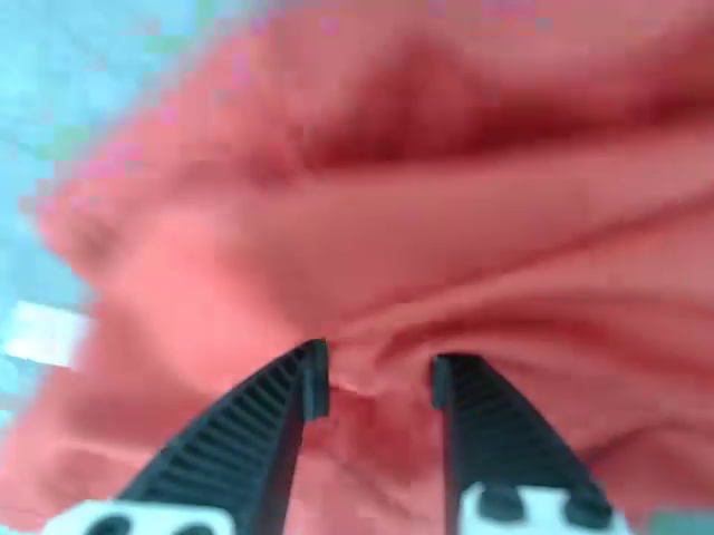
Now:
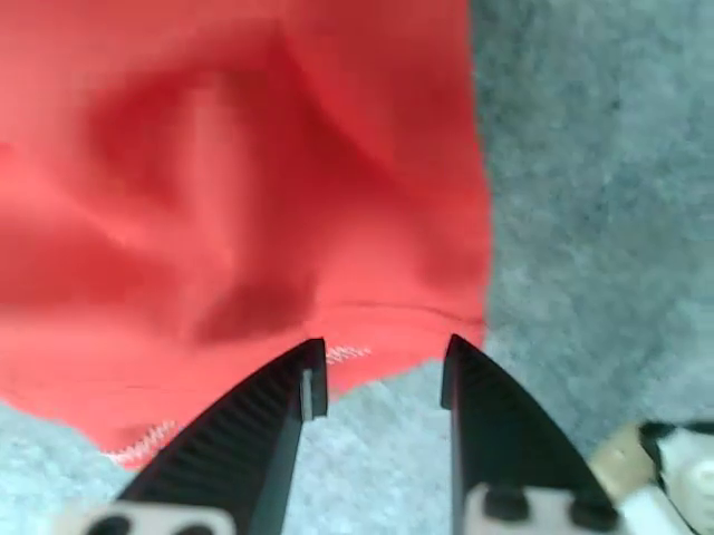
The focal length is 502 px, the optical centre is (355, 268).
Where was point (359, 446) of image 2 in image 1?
out of view
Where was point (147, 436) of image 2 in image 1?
out of view
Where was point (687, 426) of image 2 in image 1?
out of view
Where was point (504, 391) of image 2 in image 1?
on the gripper
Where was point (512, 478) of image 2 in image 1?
on the gripper
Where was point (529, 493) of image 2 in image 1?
on the gripper
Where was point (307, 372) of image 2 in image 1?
on the gripper
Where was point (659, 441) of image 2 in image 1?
out of view
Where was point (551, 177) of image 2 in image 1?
out of view
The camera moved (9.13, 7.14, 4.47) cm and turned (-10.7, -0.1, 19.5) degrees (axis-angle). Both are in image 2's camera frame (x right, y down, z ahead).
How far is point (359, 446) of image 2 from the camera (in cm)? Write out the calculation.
In image 1: out of view, so can't triangulate
Depth ≈ 18.1 cm
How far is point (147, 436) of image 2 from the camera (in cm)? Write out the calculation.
In image 1: out of view, so can't triangulate
Depth ≈ 16.7 cm
